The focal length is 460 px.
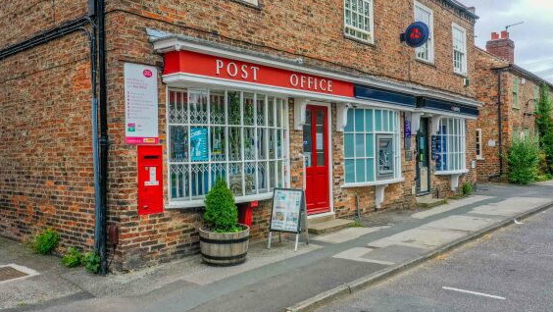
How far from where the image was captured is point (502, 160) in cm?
2207

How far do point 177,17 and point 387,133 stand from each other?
22.8 feet

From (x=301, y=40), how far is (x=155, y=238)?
5185 millimetres

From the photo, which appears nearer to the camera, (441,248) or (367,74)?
(441,248)

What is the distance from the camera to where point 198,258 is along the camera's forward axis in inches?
288

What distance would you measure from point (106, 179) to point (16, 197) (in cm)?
330

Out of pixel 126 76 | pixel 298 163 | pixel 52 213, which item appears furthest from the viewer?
pixel 298 163

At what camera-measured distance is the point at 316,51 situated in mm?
10016

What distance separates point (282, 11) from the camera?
360 inches

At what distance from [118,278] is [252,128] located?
3490 millimetres

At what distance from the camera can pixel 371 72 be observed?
11.7 meters

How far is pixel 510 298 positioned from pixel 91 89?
641 centimetres

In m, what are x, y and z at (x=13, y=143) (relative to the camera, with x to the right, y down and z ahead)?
(-5.00, -0.23, 8.64)

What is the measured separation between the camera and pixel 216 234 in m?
6.80

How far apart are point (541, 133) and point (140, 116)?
84.8 ft

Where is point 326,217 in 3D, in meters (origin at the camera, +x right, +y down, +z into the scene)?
(1.13, 1.37, 10.22)

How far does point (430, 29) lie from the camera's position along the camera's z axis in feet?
48.6

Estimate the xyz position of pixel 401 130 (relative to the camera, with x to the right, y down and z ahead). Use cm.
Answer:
(356, -74, 1304)

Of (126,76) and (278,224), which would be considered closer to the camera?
(126,76)

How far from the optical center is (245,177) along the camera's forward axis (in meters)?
8.28

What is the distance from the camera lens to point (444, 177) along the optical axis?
15.5 m

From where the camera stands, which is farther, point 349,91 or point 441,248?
point 349,91

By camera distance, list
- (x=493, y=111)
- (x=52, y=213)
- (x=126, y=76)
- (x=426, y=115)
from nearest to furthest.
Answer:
(x=126, y=76) → (x=52, y=213) → (x=426, y=115) → (x=493, y=111)
